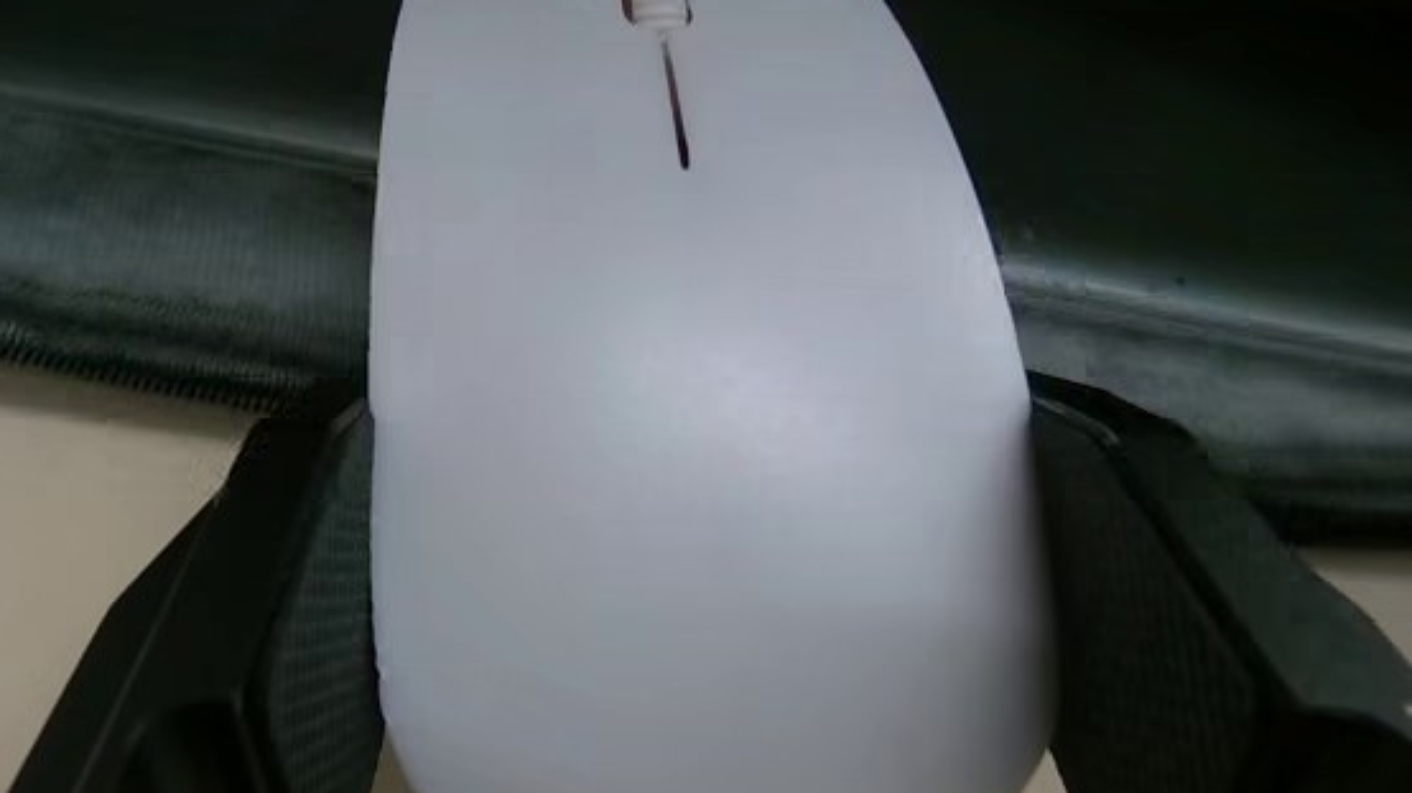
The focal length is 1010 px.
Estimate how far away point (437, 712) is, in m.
0.073
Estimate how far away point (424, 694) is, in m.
0.073
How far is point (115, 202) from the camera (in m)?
0.132
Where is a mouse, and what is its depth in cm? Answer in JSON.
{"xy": [712, 587], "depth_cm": 7.3}
